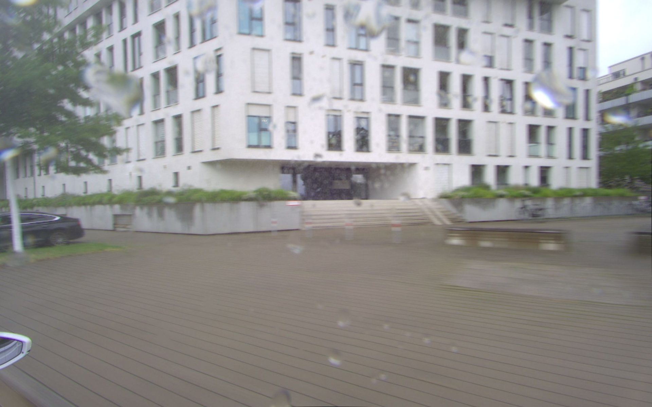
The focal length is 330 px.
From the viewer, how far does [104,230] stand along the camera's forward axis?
18.7 metres

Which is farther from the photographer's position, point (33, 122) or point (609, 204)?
point (609, 204)

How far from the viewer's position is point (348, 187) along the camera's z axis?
24462mm

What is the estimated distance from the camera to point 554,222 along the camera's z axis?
60.9 ft

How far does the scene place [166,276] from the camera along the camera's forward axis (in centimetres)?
703

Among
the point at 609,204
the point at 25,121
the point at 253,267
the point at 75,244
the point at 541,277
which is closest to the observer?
the point at 541,277

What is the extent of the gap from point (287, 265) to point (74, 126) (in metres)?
7.69

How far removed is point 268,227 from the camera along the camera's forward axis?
15.2 metres

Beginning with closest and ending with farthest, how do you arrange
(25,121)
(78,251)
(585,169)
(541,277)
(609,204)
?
(541,277), (25,121), (78,251), (609,204), (585,169)

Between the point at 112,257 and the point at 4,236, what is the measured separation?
191 inches

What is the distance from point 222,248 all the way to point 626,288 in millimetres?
9789

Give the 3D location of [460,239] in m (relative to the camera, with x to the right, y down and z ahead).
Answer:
(3.96, 0.86, 9.87)

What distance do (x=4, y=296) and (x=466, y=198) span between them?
18825mm

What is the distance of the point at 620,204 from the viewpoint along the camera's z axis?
2092 cm

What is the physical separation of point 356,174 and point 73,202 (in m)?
19.2

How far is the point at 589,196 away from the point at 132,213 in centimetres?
2741

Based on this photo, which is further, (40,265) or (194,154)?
(194,154)

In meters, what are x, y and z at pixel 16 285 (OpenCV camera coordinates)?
(-6.24, 1.46, 6.71)

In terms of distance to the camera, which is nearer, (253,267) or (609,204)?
(253,267)

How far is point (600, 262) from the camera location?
7272 millimetres

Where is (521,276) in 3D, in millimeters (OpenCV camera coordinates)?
(3673, 1214, 6268)

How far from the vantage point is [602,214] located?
21.5m

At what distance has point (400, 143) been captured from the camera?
21064 millimetres
